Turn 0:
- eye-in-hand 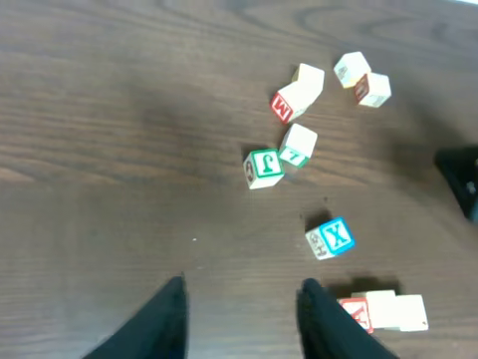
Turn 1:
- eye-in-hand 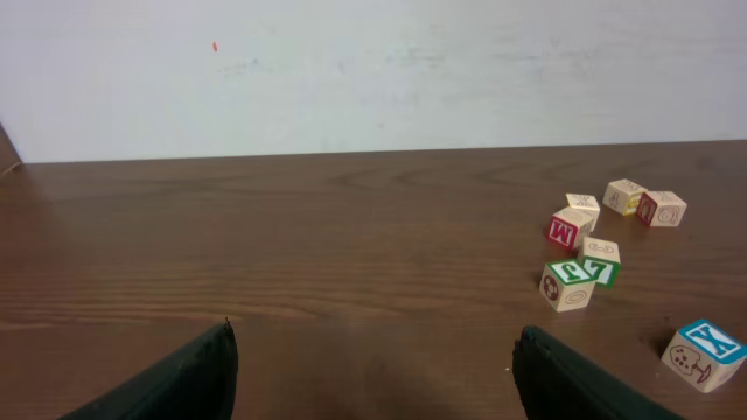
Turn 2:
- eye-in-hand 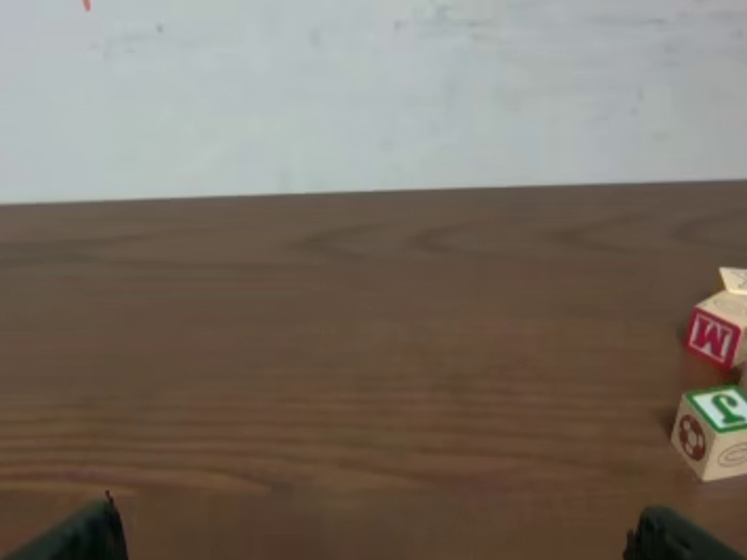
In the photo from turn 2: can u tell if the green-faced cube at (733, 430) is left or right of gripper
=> right
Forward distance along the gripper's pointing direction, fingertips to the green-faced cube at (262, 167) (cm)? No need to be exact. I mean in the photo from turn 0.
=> 22
